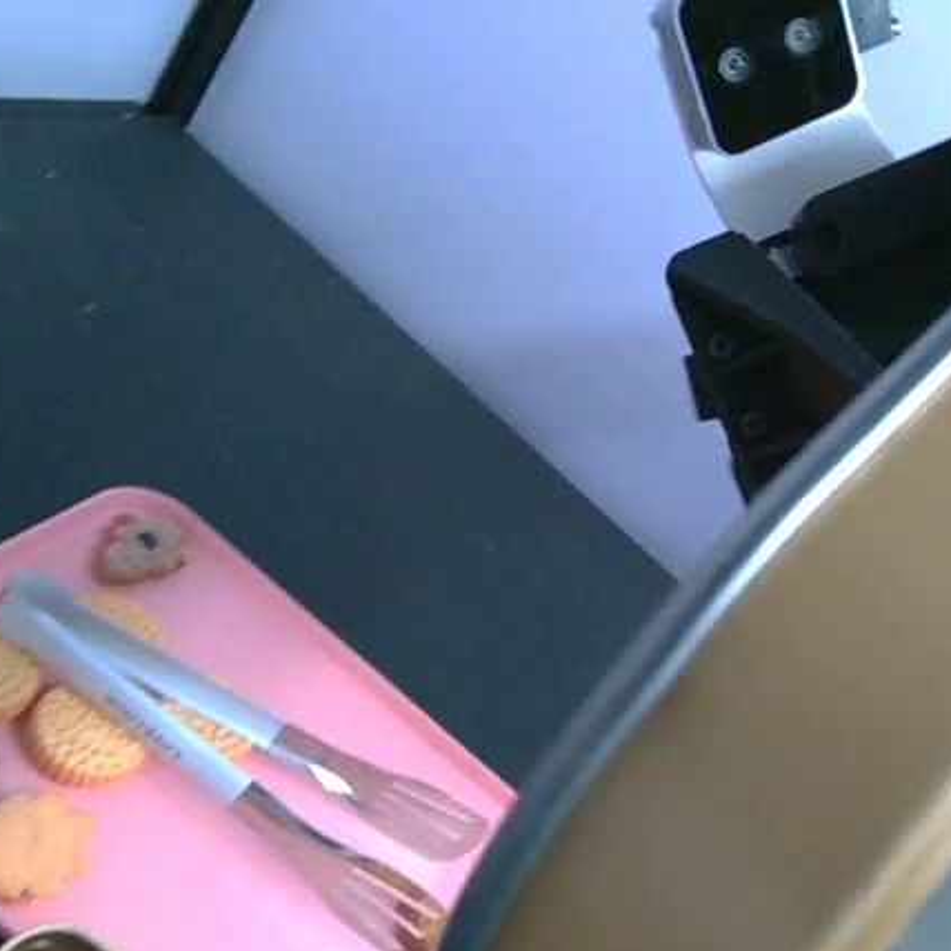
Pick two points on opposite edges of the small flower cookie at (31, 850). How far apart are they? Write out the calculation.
True size ≈ 3.7 cm
Endpoints: (31, 794), (31, 896)
Size in pixels = 896 − 794 = 102 px
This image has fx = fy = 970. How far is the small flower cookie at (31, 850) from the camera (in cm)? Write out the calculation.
Distance from the camera = focal length × true size ÷ size in pixels = 970 × 3.7 ÷ 102 = 35.2 cm
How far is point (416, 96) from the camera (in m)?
0.81
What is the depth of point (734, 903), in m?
0.06
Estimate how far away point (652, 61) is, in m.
0.76
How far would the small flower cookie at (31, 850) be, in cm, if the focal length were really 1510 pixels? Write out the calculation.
Distance from the camera = focal length × true size ÷ size in pixels = 1510 × 3.7 ÷ 102 = 54.8 cm
